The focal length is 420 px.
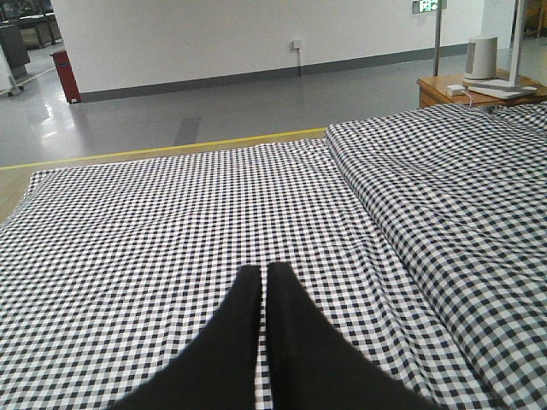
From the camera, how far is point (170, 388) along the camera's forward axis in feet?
0.209

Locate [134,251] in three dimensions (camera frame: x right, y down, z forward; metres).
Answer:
(-0.297, 0.148, 0.985)

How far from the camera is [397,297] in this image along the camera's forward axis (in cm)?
74.9

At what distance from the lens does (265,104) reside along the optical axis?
12.440ft

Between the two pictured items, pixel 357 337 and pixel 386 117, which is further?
pixel 386 117

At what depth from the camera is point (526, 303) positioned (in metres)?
0.588

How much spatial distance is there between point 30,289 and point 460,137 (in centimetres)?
109.8

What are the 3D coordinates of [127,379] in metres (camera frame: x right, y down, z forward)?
(-0.209, 0.297, 0.662)

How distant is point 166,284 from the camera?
0.858m

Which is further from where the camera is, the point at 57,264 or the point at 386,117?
the point at 386,117

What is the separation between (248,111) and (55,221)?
2.641 meters

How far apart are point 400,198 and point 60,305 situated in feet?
2.395

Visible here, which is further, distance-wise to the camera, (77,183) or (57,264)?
(77,183)

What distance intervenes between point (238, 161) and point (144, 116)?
2.793 metres

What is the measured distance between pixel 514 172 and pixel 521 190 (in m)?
0.084

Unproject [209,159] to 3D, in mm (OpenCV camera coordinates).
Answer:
(-184, -97, 1457)

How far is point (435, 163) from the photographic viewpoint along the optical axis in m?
1.058

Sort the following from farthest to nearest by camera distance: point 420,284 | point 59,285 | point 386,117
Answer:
point 386,117 > point 59,285 > point 420,284

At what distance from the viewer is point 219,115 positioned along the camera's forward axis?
3667 millimetres

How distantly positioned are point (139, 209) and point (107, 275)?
29.0cm

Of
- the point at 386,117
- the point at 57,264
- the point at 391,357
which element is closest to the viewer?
the point at 391,357

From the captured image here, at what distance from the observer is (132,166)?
148.6 cm

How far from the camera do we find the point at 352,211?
1020 mm
